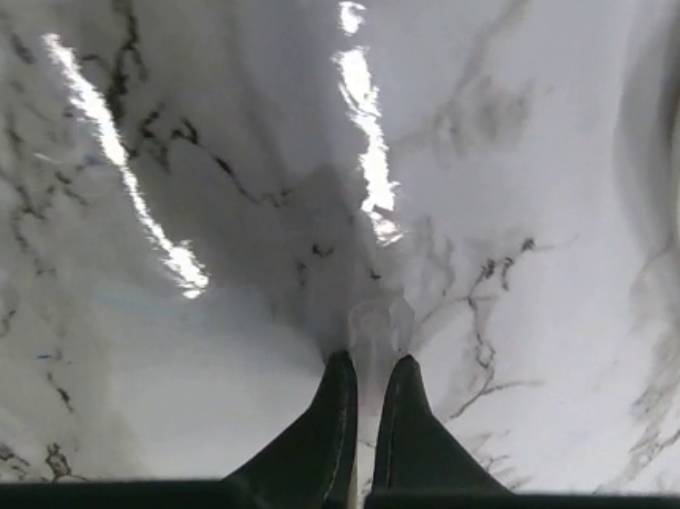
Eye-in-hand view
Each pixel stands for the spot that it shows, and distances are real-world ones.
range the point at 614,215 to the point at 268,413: 10cm.
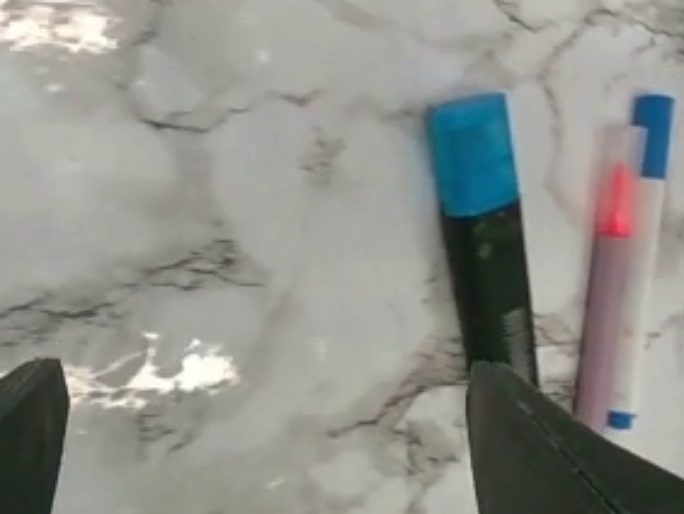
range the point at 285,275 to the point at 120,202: 5cm.
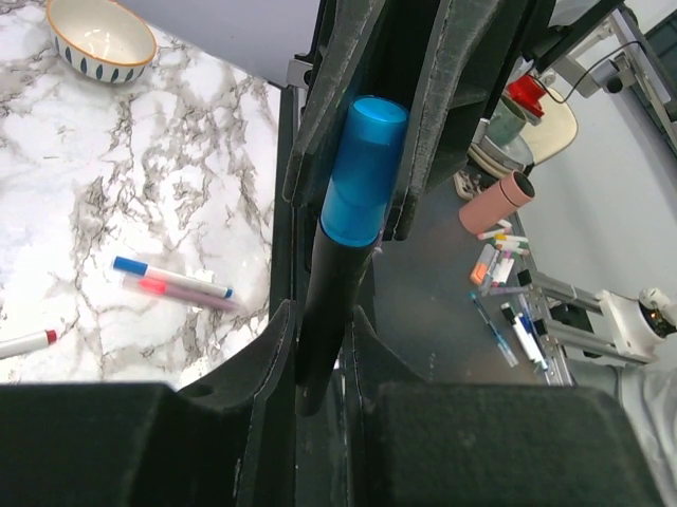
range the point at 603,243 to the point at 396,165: 250cm.
